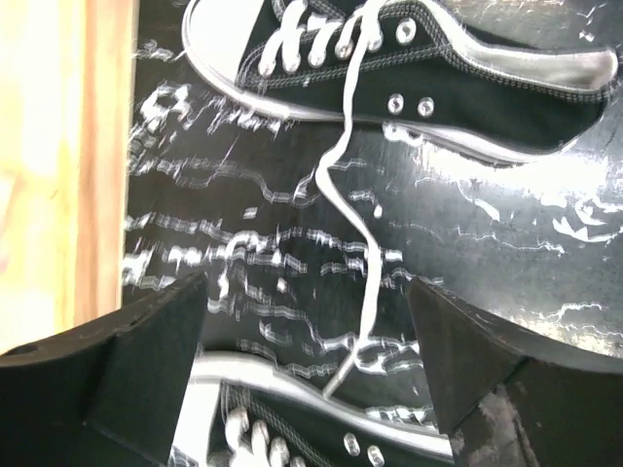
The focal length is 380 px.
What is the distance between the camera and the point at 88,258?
28.0 centimetres

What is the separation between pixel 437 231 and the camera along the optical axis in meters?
0.26

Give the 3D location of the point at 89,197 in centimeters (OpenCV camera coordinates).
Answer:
(-16.3, -2.8, 27.4)

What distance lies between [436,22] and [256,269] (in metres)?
0.20

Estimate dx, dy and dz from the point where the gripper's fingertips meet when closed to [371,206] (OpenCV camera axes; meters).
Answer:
(0.043, -0.041, 0.117)

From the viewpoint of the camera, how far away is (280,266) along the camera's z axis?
28.6cm

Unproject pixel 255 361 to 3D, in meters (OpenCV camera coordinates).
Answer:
(-0.044, 0.094, 0.287)

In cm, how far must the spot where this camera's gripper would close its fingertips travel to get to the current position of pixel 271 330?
15.6

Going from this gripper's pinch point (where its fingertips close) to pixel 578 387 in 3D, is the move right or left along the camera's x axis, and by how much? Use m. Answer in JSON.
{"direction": "right", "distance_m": 0.040}

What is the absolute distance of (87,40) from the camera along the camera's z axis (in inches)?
10.09

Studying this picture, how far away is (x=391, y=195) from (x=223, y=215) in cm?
12.8

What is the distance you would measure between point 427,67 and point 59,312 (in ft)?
0.97

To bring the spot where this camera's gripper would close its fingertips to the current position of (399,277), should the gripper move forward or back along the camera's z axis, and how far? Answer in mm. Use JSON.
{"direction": "forward", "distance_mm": 117}

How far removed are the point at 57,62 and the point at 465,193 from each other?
0.951 ft

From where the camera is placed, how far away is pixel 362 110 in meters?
0.23

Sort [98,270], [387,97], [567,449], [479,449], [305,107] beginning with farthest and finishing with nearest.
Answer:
[98,270] > [305,107] > [387,97] > [479,449] > [567,449]

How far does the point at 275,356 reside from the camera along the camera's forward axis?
0.963 ft

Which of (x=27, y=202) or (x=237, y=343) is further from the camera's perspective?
(x=27, y=202)

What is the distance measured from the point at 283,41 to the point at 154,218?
0.17 m

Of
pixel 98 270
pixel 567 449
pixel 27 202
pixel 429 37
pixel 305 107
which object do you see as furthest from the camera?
pixel 27 202

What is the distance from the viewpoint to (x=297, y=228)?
280 millimetres

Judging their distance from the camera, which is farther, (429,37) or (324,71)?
(324,71)

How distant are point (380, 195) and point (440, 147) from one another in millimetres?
50

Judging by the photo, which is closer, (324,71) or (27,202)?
(324,71)

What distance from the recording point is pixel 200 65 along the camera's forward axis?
9.83 inches

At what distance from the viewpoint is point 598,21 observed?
0.23 metres

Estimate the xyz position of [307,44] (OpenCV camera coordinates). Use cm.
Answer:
(-0.3, -10.9, 21.4)
